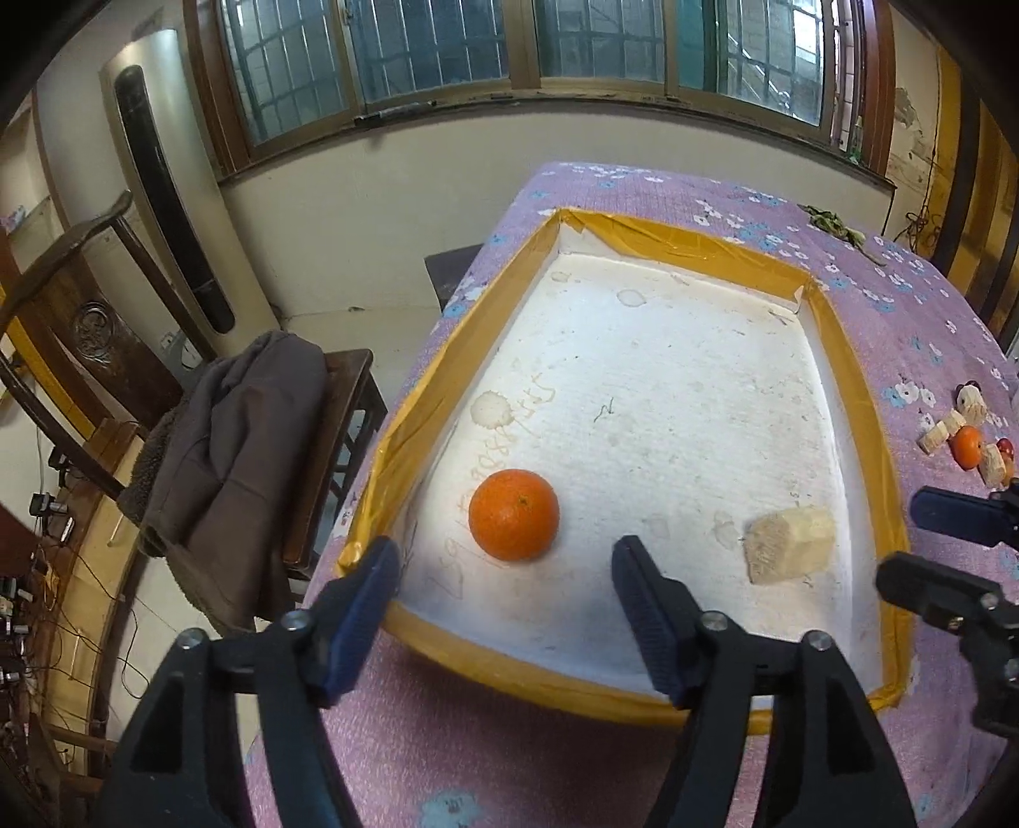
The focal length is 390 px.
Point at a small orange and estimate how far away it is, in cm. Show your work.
Location: (514, 507)
Opposite edges: (514, 469), (514, 560)
Size in pixels = 560 - 469 = 91 px
True size ≈ 3.4 cm
Depth = focal length · true size / size in pixels = 390 · 3.4 / 91 = 14.6 cm
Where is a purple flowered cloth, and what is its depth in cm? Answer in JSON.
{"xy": [430, 748], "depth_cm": 11.0}
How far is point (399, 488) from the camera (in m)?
0.148
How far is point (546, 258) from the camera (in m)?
0.280
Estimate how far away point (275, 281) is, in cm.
157.1
